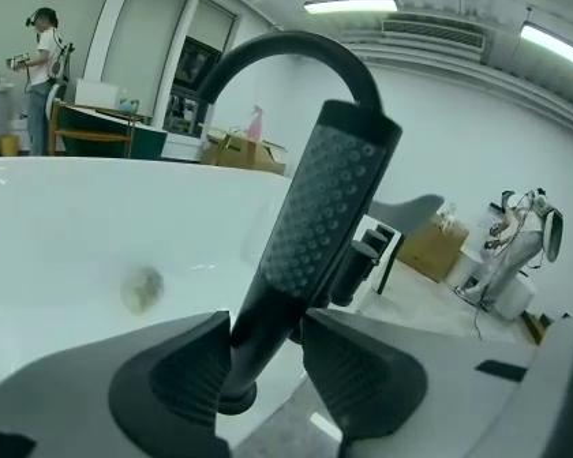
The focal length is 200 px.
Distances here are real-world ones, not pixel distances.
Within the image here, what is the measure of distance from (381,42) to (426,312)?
3218 millimetres

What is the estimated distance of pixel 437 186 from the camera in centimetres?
246.5

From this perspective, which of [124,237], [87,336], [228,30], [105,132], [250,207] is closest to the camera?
[87,336]

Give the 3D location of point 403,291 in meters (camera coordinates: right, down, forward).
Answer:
(0.957, 0.513, 1.574)

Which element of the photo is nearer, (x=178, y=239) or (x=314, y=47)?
(x=314, y=47)

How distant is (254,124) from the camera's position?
1144 millimetres

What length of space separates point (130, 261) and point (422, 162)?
3.254m

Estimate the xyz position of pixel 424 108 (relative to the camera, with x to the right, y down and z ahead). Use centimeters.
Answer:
(197.1, -163.2, 235.0)

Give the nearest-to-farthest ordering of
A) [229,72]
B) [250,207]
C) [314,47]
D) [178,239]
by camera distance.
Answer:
[314,47] < [229,72] < [178,239] < [250,207]

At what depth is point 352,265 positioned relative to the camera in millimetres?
263

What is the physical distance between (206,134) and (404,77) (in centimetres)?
311.3

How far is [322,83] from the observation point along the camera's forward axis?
10.190ft

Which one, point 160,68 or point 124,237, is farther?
point 160,68

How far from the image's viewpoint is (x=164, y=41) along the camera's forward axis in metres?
1.723

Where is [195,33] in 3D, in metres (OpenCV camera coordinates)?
(-1.188, -2.701, 1.959)

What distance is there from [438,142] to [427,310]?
7.264 feet

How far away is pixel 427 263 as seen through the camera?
6.588ft

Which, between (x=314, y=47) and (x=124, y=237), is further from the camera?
(x=124, y=237)

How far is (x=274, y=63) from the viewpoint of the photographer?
3.012 meters

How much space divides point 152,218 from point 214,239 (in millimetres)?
317

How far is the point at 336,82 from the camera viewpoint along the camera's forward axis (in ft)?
9.755

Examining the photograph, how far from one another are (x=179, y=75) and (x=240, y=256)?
280.0cm

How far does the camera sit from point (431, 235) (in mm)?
1950
